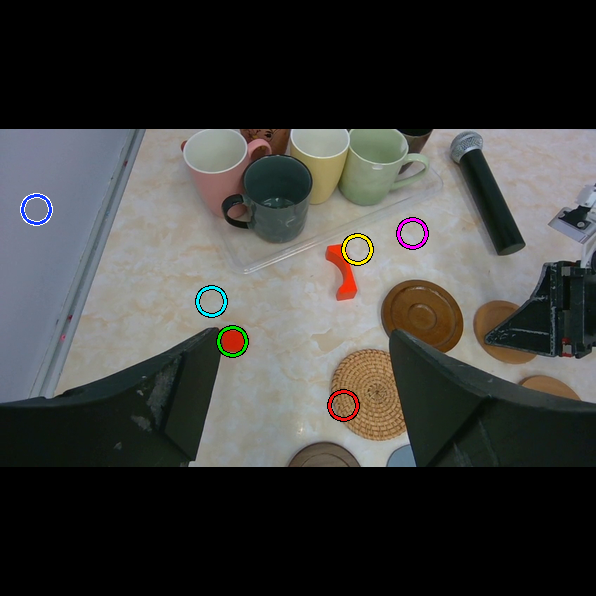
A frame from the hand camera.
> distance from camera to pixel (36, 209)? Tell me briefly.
It's about 395 millimeters away.
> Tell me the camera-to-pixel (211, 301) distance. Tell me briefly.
412 millimeters from the camera.
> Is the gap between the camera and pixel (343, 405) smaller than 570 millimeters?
yes
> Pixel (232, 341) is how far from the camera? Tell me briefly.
Close to 379 millimeters.
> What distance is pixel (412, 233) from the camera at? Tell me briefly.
Looks like 477 millimeters.
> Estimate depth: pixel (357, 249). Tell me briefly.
Approximately 459 millimeters.
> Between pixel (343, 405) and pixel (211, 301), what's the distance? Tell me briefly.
The distance is about 218 millimeters.
